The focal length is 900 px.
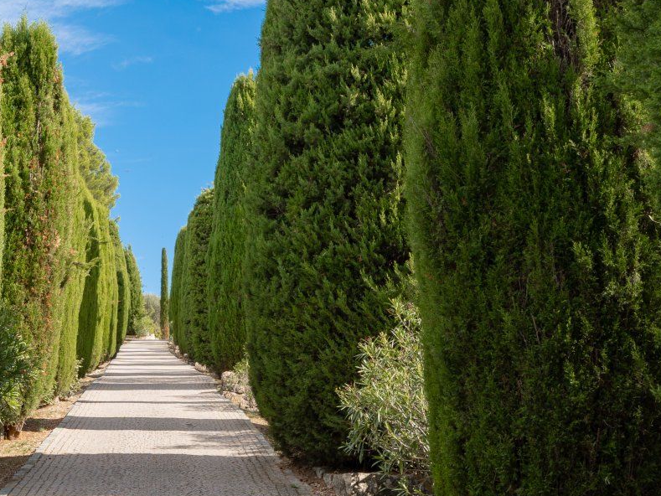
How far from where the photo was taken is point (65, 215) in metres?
14.2

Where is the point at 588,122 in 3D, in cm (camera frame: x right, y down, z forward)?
(129, -66, 493)

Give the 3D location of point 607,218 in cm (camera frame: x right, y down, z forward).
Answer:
(135, -17, 491)

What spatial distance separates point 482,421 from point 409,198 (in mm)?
1278

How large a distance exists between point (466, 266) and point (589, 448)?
1041 millimetres

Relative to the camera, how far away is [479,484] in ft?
17.0

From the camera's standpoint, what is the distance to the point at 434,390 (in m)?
5.46

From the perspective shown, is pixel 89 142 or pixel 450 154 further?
pixel 89 142

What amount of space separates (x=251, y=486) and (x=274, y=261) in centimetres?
231

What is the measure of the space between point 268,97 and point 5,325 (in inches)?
178

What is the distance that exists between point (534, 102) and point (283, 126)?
5.14m

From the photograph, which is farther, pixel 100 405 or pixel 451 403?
pixel 100 405

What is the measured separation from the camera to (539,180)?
194 inches

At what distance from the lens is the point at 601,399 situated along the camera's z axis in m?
4.92

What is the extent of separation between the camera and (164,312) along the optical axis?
217 feet

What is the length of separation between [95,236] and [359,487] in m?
16.8

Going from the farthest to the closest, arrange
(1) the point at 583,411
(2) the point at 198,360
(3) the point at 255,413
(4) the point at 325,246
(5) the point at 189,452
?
1. (2) the point at 198,360
2. (3) the point at 255,413
3. (5) the point at 189,452
4. (4) the point at 325,246
5. (1) the point at 583,411

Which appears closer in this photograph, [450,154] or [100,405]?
[450,154]

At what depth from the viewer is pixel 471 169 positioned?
509cm

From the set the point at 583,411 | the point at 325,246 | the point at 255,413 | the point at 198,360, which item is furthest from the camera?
the point at 198,360

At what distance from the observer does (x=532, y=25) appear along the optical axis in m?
5.01

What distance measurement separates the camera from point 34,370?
12584 millimetres

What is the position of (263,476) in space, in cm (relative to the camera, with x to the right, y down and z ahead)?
(-77, 243, 1012)
